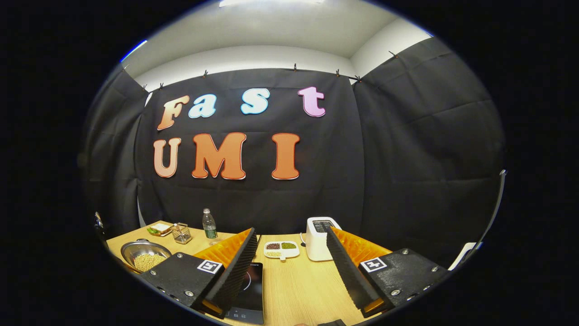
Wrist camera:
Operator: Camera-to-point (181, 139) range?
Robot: about 0.813 m
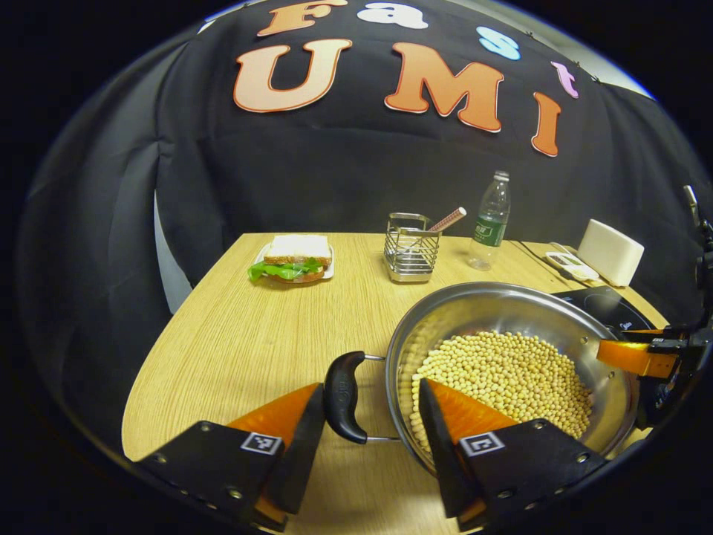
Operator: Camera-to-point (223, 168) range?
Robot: about 0.570 m
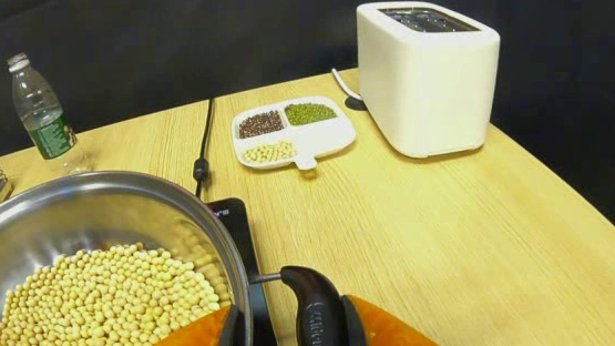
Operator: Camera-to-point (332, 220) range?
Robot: about 0.374 m
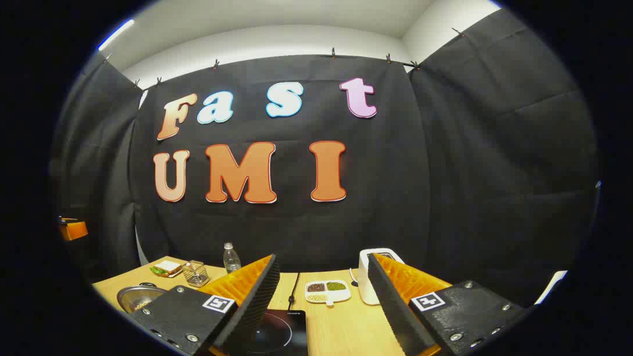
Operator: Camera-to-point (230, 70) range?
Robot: about 0.900 m
